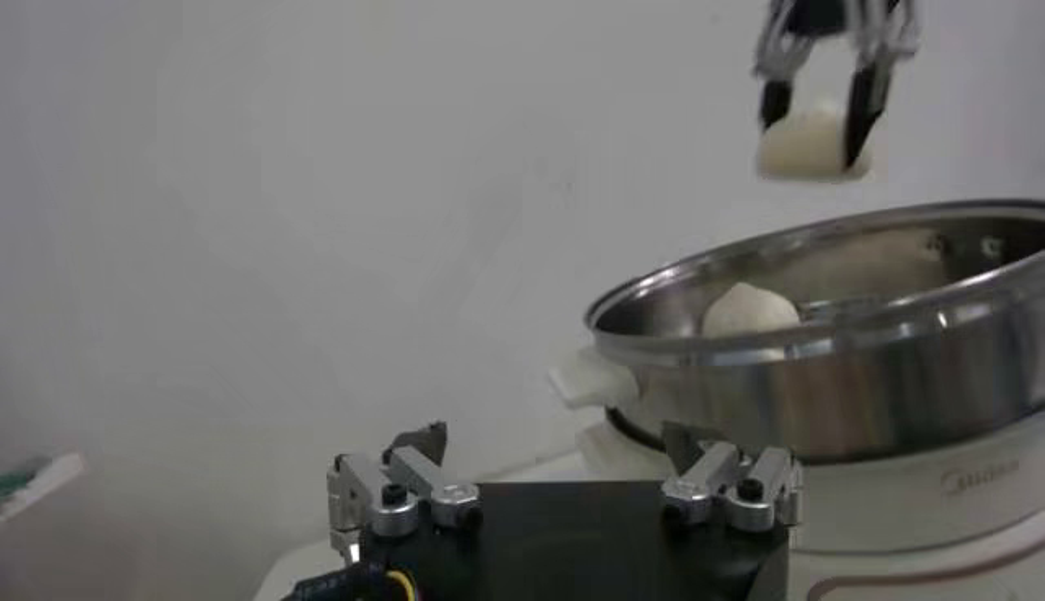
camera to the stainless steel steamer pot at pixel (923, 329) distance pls around 236 mm
